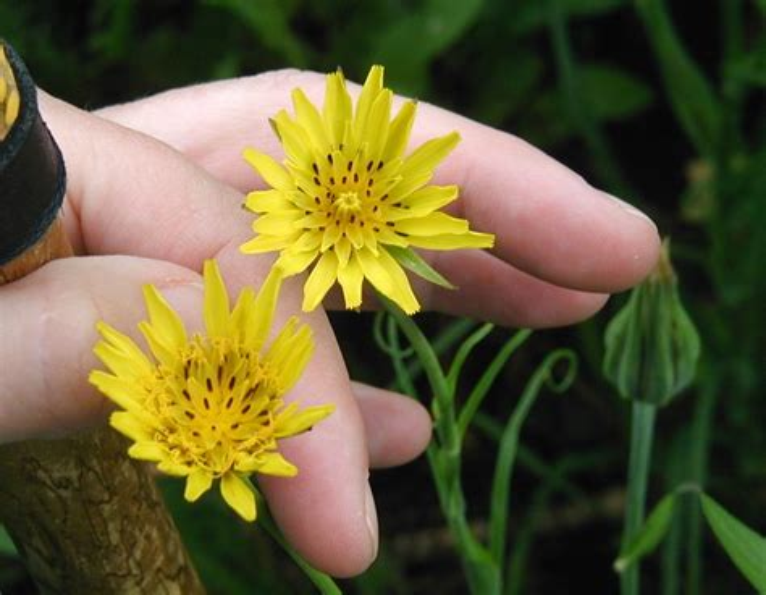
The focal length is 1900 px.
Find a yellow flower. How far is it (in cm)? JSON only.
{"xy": [210, 390], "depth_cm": 26.5}
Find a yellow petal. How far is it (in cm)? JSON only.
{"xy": [264, 309], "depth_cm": 26.0}
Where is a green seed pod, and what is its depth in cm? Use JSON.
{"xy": [652, 340], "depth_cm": 32.1}
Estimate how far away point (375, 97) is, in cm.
27.6
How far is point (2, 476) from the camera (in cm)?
26.5
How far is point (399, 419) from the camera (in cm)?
32.7
